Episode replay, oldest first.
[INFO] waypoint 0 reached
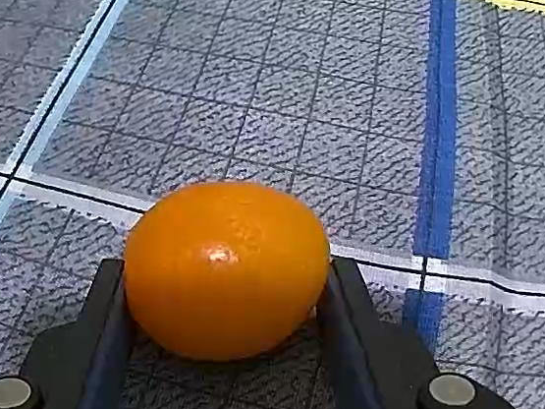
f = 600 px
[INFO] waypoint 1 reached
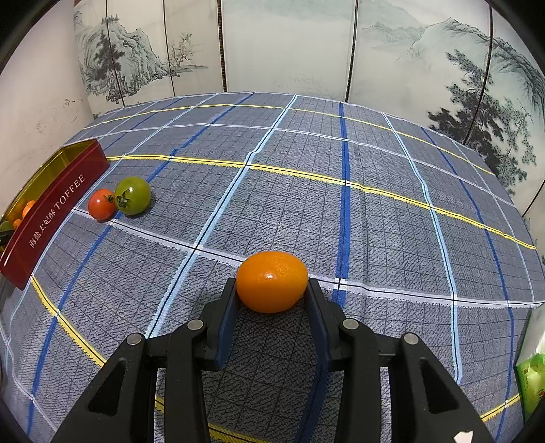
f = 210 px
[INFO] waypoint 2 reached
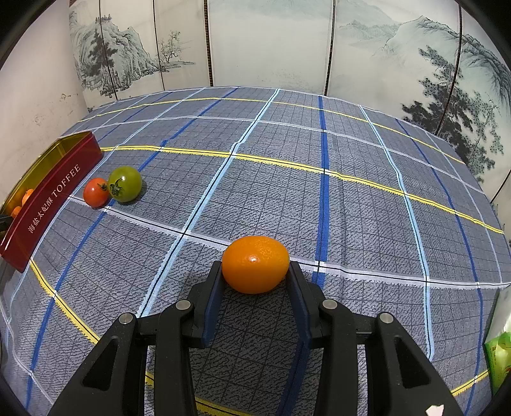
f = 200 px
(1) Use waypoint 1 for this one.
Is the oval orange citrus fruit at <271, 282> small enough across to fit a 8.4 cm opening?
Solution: yes
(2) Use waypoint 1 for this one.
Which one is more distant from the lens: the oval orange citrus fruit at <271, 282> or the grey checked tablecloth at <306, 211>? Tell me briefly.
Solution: The grey checked tablecloth is further away.
